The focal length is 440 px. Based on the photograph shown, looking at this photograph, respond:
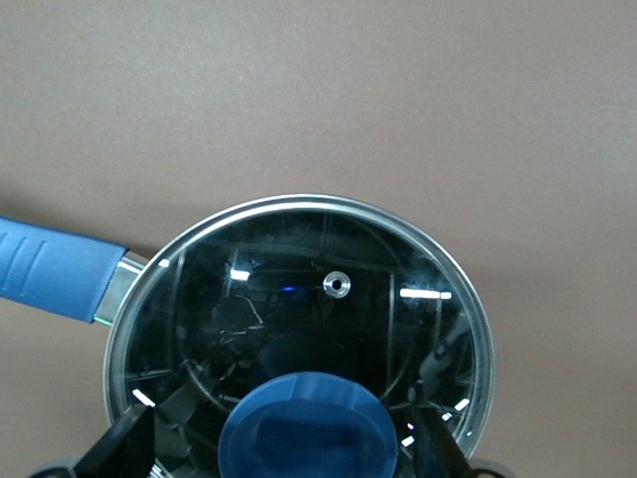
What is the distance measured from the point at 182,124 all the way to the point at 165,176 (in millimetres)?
31

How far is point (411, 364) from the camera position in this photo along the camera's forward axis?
0.198 meters

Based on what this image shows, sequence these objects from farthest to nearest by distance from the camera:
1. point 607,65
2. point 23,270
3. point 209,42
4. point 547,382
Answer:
point 547,382
point 607,65
point 209,42
point 23,270

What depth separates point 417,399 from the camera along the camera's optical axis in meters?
0.199

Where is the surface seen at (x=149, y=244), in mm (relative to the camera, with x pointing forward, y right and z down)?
(263, -101, 3)

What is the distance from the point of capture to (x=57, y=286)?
18.4cm

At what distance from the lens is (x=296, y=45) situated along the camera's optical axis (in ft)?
0.829

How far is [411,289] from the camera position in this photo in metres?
0.194

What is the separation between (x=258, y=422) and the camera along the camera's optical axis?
0.476 feet

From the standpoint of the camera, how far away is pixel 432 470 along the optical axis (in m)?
0.123

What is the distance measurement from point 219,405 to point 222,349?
0.027 meters

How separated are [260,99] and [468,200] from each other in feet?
0.459

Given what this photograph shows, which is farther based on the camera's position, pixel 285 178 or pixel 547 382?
pixel 547 382

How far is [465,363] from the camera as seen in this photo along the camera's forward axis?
0.196m

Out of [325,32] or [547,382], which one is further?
[547,382]

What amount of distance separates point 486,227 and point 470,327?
10.4 cm

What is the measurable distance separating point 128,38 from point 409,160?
0.174 m

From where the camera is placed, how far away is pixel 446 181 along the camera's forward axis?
272mm

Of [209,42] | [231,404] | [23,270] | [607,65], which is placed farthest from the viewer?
[607,65]

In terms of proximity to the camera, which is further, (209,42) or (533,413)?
(533,413)

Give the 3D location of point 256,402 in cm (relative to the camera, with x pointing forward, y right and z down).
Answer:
(14.4, -2.0, 5.4)

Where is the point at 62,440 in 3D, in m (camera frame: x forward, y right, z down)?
(0.278, -0.165, 0.130)

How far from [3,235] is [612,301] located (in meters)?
0.346
